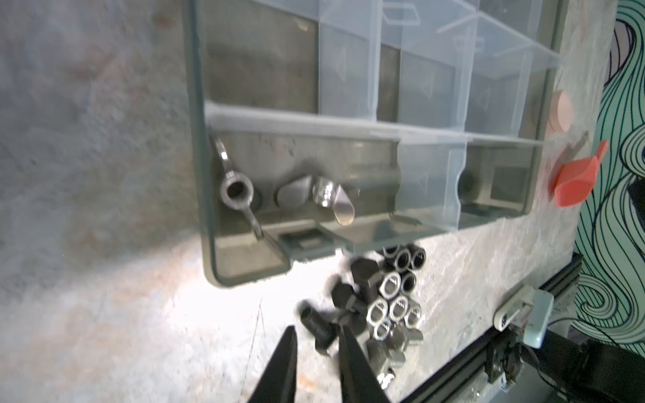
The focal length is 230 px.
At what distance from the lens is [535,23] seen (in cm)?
16.0

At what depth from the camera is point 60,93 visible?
9.7cm

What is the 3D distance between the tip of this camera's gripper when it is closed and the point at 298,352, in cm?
10.6

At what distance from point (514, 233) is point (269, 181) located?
379mm

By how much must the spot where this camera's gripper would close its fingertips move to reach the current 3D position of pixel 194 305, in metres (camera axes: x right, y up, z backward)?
(-0.074, -0.005, -0.043)

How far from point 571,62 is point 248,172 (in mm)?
490

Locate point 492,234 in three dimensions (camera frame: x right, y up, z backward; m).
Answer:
(0.234, -0.035, -0.302)

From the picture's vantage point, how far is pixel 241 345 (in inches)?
6.15

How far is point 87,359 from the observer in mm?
116

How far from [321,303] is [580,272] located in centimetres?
71.7

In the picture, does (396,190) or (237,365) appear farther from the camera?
(396,190)

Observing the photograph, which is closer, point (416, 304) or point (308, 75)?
point (308, 75)

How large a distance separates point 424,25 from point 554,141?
0.365m

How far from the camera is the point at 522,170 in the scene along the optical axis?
230 millimetres

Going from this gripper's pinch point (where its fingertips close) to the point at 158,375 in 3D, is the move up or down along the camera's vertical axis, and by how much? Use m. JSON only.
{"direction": "down", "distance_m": 0.042}

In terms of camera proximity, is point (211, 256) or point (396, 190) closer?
point (211, 256)

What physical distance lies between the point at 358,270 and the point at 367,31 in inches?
5.84

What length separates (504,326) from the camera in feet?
1.142

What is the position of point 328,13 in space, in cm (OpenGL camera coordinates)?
(0.6, 10.5, -13.1)

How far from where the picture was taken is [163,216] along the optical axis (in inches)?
4.81

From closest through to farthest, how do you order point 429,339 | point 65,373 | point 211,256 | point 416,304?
point 211,256, point 65,373, point 416,304, point 429,339

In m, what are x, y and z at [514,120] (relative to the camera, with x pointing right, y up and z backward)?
(0.152, 0.062, -0.175)

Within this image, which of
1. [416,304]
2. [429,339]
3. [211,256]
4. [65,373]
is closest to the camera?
[211,256]

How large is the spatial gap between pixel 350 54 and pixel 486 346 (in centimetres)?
43.2

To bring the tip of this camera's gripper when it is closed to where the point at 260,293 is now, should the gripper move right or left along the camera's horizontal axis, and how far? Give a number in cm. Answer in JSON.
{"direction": "left", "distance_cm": 3.9}

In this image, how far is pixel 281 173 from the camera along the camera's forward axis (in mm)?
145

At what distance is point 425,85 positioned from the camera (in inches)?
6.27
